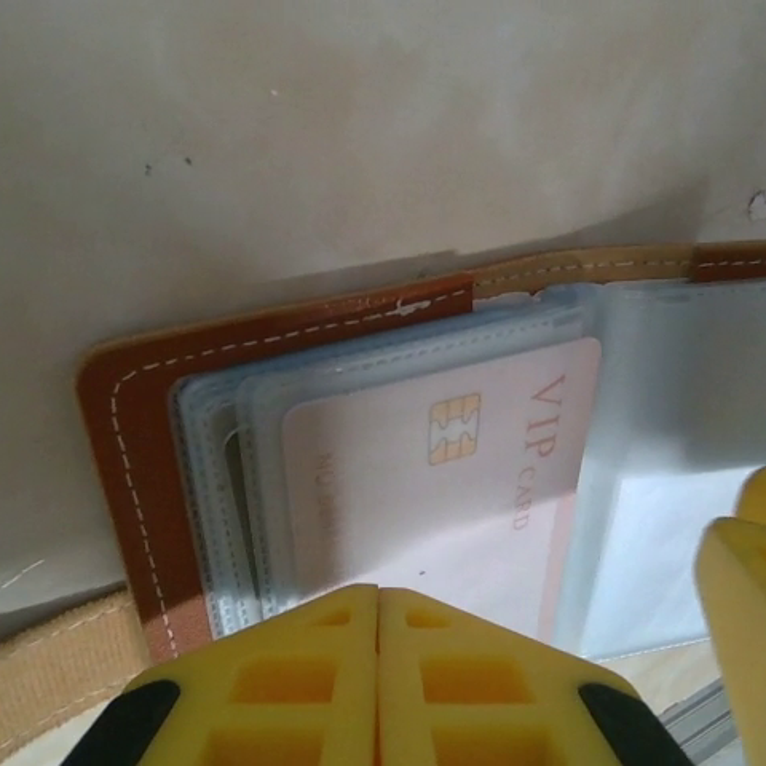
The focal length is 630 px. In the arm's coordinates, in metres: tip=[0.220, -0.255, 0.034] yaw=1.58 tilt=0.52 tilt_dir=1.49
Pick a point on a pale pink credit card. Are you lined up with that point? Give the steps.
Pale pink credit card: at (433, 463)
Where the gripper would land: (351, 578)
Gap right in the image ≈ 0.014 m
Gap up in the image ≈ 0.019 m
Image right, in the arm's axes = (cos(yaw), sin(yaw)) = (cos(1.58), sin(1.58)) = (-0.009, 1.000)
Image up, in the arm's axes = (-sin(yaw), cos(yaw)) = (-1.000, -0.009)
Move = gap right × image right + gap up × image up = 0.014 × (-0.009, 1.000) + 0.019 × (-1.000, -0.009) = (-0.019, 0.014) m
Goal = tip + move = (0.220, -0.255) + (-0.019, 0.014) = (0.201, -0.241) m
Distance to move = √((-0.019)² + 0.014²) = 0.024 m
Lined up (within 0.02 m)? 0.024 ≥ 0.02, so no
